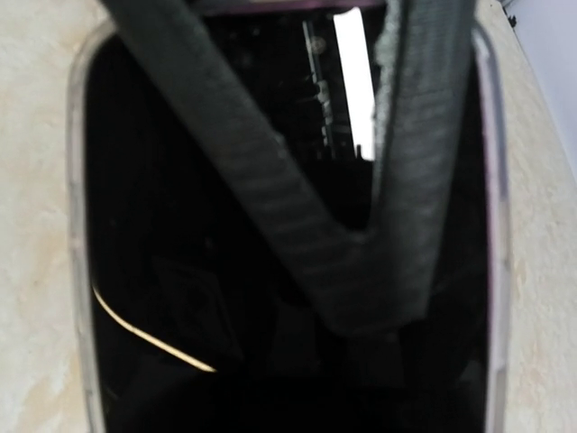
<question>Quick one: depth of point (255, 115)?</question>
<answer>Its depth is about 6.5 cm.</answer>
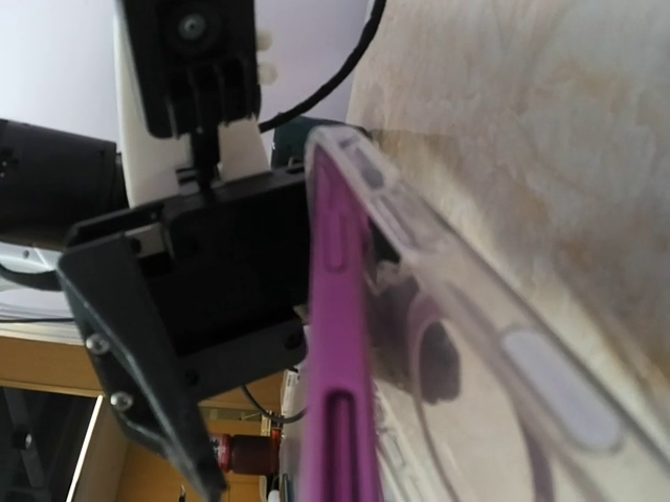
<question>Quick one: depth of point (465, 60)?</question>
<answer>Its depth is about 27.0 cm.</answer>
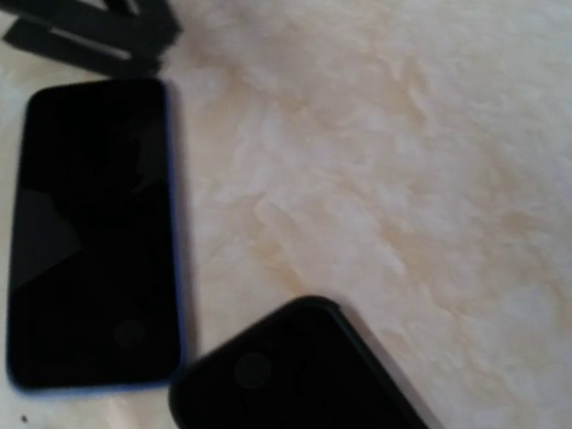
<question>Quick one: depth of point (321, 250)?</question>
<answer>Its depth is about 22.7 cm.</answer>
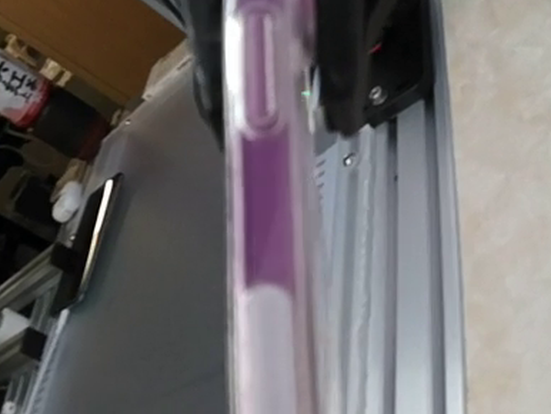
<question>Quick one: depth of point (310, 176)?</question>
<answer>Its depth is about 9.6 cm.</answer>
